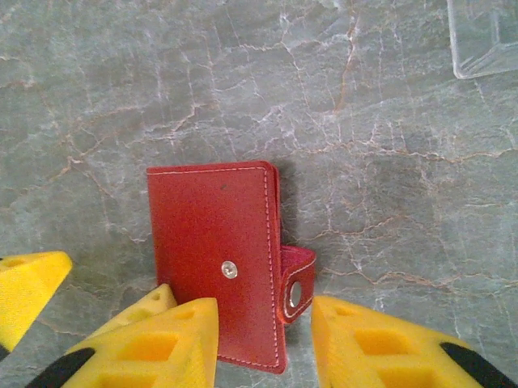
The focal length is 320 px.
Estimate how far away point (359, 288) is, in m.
0.15
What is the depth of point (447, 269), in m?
0.13
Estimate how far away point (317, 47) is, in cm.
14.5
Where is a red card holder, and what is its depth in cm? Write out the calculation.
Location: (216, 214)
Endpoints: (226, 163), (243, 366)
Size in the image = √((243 − 226)² + (366 − 163)²) = 204 px
Real size ≈ 10.0 cm
Distance = focal length × real size ÷ size in the image = 320 × 10.0 ÷ 204 = 15.7 cm
